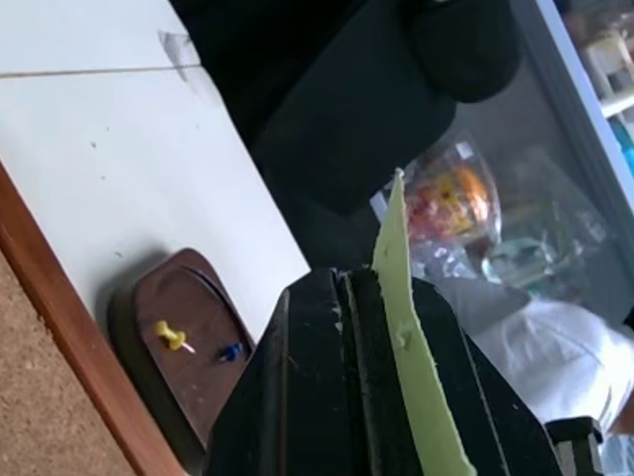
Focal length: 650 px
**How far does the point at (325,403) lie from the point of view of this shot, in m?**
Roughly 0.063 metres.

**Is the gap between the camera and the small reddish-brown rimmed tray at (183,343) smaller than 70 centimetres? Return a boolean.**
True

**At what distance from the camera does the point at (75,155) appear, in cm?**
Roughly 31.1 centimetres.

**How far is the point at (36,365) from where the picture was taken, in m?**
Roughly 0.206 metres.

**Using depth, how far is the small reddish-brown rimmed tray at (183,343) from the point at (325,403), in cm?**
Roughly 26.1 centimetres.

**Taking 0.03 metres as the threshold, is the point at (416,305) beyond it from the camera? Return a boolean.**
True

